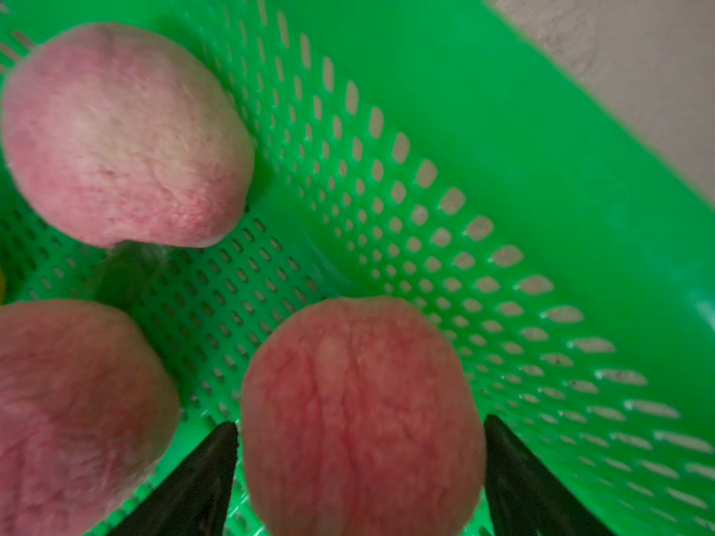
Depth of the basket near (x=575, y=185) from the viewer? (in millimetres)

48 mm, roughly.

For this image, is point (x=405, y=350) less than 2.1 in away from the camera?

no

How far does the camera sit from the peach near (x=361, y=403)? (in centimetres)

Depth: 6.9 cm.

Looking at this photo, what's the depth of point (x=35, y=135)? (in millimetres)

Maybe 76 mm.

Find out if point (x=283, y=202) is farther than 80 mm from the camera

yes

